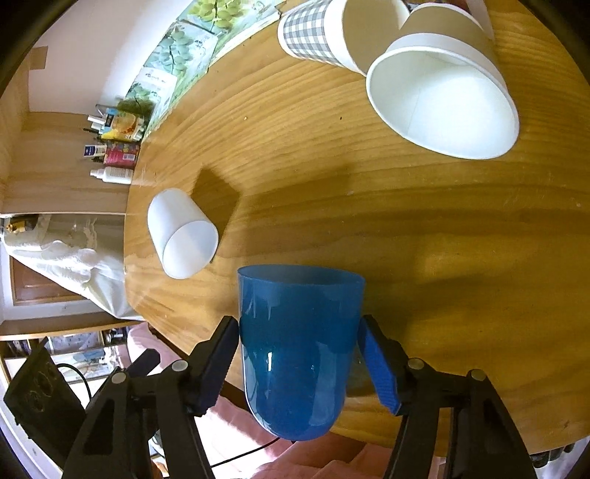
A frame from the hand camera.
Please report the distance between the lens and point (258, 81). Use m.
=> Approximately 0.183 metres.
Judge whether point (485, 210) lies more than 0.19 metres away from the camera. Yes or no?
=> no
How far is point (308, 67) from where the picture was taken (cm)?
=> It's 14.7 centimetres away.
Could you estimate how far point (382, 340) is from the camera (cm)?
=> It's roughly 9.0 centimetres from the lens.
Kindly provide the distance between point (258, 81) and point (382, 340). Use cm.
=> 25.6 centimetres
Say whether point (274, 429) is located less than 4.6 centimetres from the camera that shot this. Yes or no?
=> no
